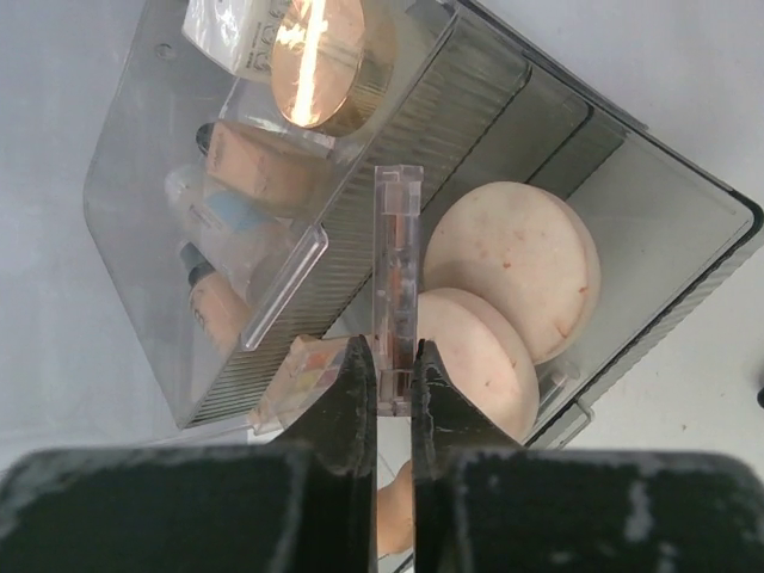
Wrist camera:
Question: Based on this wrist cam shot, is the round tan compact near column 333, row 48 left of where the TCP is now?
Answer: Yes

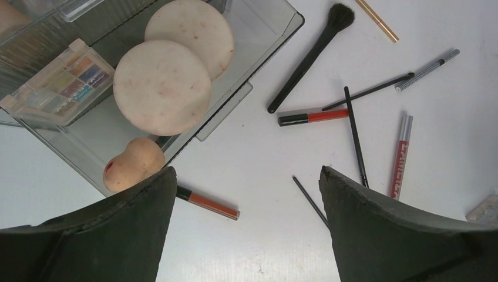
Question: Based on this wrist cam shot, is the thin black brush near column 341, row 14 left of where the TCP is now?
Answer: No

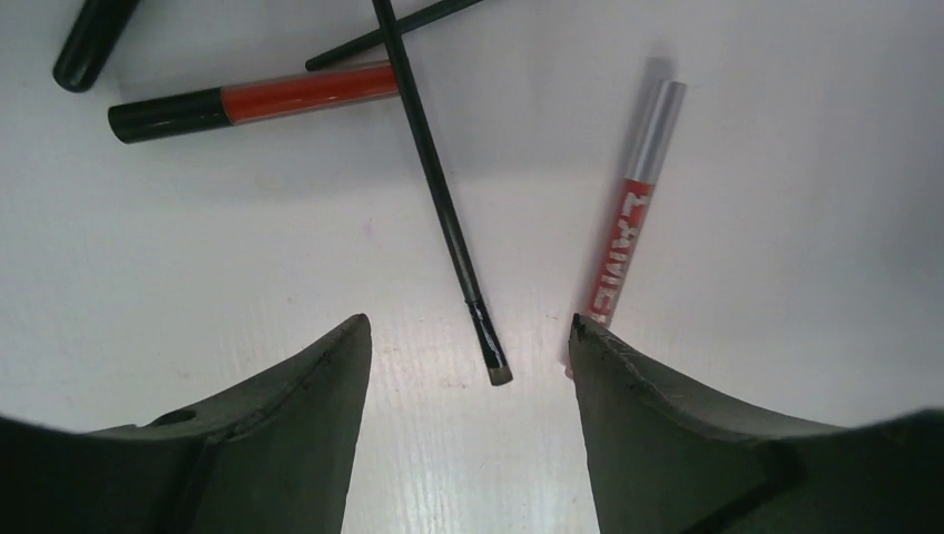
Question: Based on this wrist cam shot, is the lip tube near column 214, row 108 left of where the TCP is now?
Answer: Yes

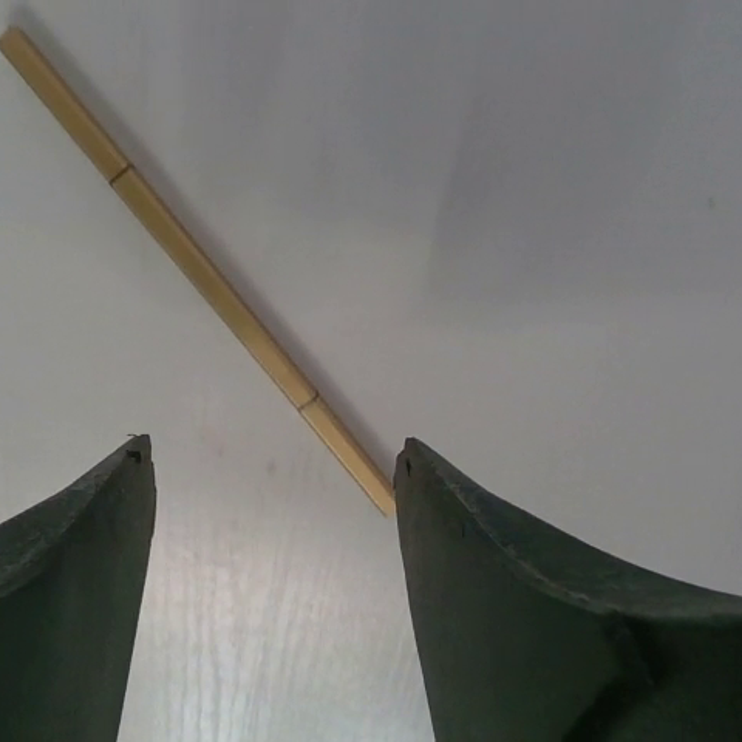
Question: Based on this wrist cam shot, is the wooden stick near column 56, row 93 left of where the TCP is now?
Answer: Yes

